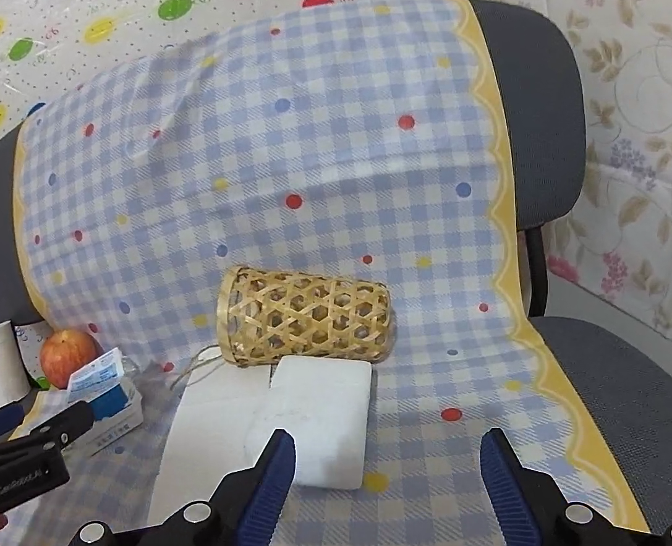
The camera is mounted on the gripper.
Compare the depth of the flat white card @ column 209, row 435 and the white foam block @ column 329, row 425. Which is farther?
the flat white card
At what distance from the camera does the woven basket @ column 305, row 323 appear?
~293 mm
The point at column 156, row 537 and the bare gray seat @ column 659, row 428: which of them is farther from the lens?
the bare gray seat @ column 659, row 428
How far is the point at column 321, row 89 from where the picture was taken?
~341 mm
